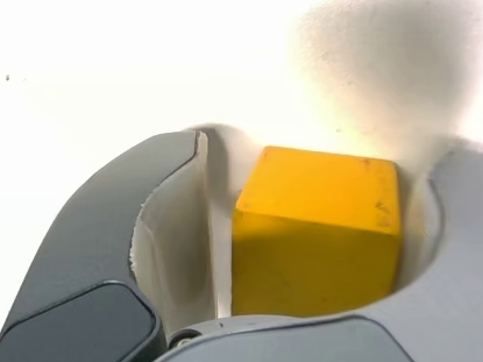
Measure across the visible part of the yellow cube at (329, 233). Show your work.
Real size ≈ 3.9 cm
Edge pixels: (232, 229), (401, 236)
Apparent size = √((401 - 232)² + (236 - 229)²) = 169 px
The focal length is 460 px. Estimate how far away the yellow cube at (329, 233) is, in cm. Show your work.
Distance = focal length · real size / apparent size = 460 · 3.9 / 169 = 10.6 cm
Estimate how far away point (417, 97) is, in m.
0.127
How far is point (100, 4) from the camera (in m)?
0.144
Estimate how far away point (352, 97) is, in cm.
13.2
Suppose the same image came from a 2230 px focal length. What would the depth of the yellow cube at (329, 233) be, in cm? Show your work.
Distance = focal length · real size / apparent size = 2230 · 3.9 / 169 = 51.5 cm
